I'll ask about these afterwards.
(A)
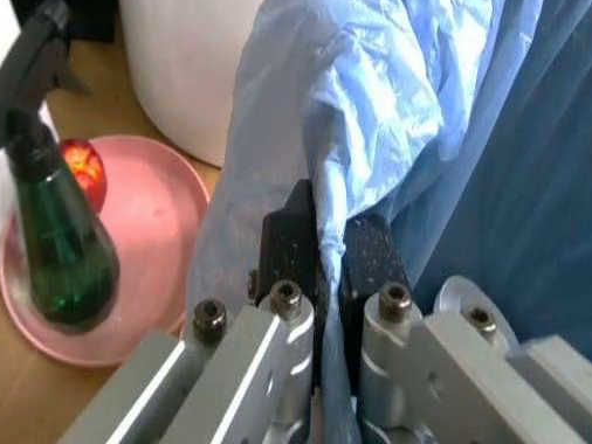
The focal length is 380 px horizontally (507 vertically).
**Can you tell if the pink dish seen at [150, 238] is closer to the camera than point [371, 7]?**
No

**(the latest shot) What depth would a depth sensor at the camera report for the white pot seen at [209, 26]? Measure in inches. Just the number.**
14.8

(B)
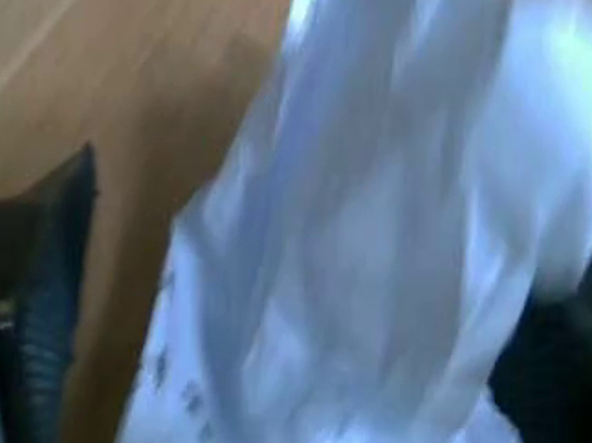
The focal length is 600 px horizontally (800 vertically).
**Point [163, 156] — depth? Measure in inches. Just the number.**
6.4

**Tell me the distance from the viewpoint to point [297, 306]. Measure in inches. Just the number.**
4.7

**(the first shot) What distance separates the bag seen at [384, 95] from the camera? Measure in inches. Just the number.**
4.6

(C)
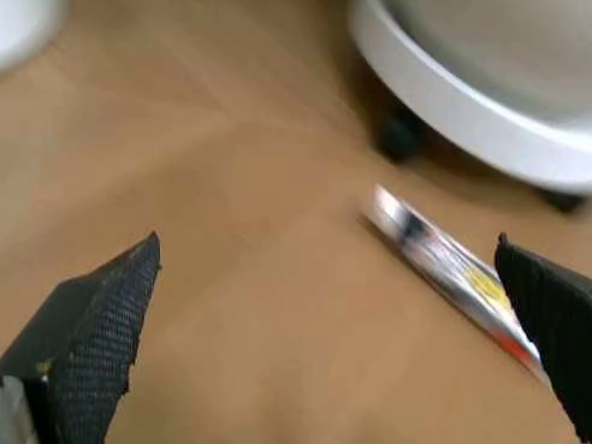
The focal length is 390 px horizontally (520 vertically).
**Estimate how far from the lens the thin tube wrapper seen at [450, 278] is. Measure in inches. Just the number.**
15.0

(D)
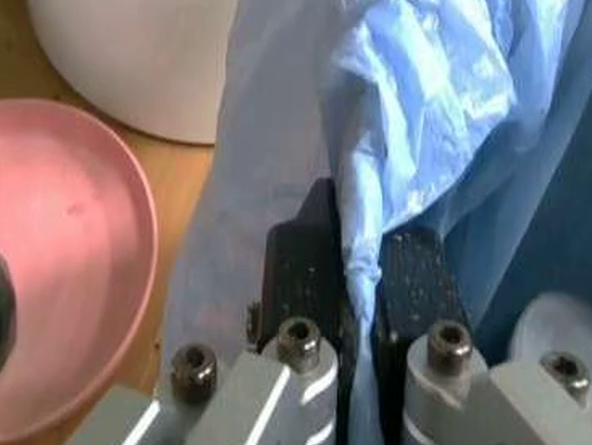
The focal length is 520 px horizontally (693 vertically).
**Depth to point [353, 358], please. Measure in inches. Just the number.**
3.9

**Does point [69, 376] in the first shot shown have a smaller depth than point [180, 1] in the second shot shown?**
No

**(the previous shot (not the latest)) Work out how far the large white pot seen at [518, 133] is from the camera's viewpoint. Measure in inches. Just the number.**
16.5

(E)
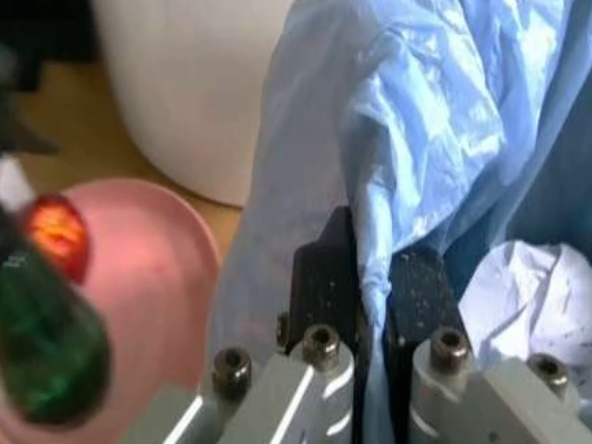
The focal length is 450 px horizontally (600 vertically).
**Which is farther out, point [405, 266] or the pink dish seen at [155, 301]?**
pink dish seen at [155, 301]

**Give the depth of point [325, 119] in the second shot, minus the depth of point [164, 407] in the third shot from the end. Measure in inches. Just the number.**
-6.4

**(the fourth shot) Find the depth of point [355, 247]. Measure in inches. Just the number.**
4.0

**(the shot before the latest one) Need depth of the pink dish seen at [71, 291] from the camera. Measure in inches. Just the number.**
15.4

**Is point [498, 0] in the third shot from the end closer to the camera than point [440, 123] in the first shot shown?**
No

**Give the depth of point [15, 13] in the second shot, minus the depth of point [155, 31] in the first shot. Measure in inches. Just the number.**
-9.7

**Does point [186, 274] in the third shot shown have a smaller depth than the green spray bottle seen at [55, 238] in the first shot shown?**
No

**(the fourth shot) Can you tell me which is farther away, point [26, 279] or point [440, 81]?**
point [26, 279]

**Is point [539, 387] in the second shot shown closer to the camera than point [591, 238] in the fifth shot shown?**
Yes

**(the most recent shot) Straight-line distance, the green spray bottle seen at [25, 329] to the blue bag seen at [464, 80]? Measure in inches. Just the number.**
11.5

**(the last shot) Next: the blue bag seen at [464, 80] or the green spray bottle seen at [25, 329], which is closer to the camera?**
blue bag

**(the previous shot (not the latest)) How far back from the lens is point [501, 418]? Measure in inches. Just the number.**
2.9

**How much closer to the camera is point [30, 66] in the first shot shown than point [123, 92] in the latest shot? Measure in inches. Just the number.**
9.5

